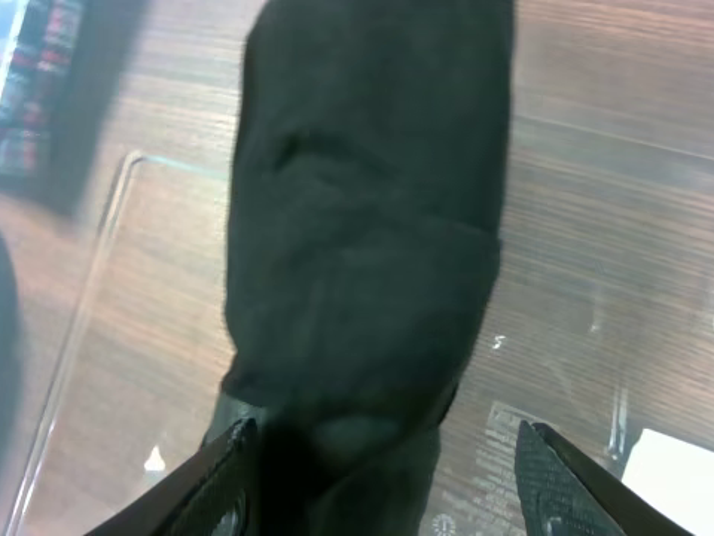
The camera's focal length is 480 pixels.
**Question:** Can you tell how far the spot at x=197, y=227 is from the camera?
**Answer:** 25.5 cm

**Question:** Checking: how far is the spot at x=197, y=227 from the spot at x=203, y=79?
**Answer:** 7.9 cm

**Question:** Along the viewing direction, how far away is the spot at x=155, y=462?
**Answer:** 25.4 cm

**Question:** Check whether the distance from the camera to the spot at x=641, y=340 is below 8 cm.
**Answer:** No

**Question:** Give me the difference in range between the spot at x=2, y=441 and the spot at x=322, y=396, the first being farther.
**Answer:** 20.2 cm

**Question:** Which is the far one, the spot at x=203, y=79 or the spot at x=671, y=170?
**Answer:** The spot at x=203, y=79

